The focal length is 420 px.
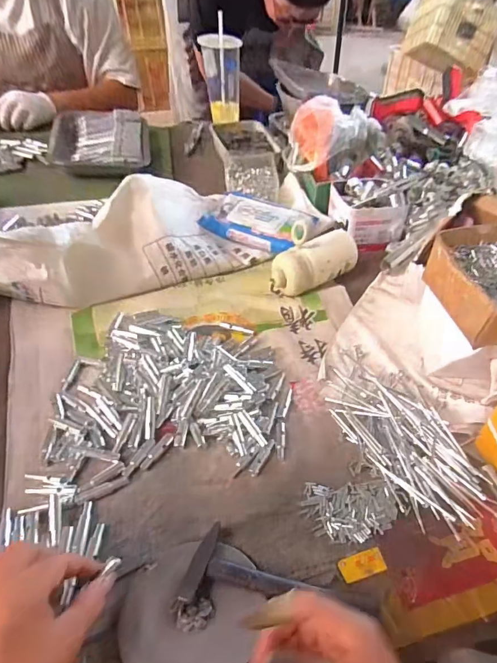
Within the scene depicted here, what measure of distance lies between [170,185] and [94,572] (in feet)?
2.018

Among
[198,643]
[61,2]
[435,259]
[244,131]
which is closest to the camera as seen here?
[198,643]

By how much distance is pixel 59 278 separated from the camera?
0.644 meters

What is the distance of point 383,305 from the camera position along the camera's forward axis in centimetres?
66.2

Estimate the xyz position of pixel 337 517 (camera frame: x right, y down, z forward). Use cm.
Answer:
(9.4, 19.6, 39.8)

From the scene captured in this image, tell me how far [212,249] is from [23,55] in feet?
2.855

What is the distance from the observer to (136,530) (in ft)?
1.332

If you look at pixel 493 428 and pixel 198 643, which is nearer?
pixel 198 643

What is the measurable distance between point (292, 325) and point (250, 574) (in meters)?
0.384

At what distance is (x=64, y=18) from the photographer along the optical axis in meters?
1.263

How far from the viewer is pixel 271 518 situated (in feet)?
1.335

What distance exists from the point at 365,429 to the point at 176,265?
393 mm

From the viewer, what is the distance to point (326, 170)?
0.881m

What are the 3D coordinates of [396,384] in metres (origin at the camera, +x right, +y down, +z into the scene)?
(0.204, 0.075, 0.544)

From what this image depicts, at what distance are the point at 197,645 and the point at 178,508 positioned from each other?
0.449ft

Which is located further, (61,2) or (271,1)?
(271,1)

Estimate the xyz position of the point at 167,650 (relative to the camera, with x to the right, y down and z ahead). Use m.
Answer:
(-0.070, 0.268, 0.312)

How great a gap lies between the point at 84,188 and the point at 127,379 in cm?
57.9

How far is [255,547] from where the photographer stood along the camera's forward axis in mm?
381

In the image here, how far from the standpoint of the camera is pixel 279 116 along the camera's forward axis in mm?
1172

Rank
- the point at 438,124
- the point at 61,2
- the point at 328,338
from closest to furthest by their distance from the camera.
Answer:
the point at 328,338, the point at 438,124, the point at 61,2

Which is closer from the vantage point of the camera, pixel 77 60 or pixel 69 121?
pixel 69 121

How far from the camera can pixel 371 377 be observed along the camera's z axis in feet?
1.799
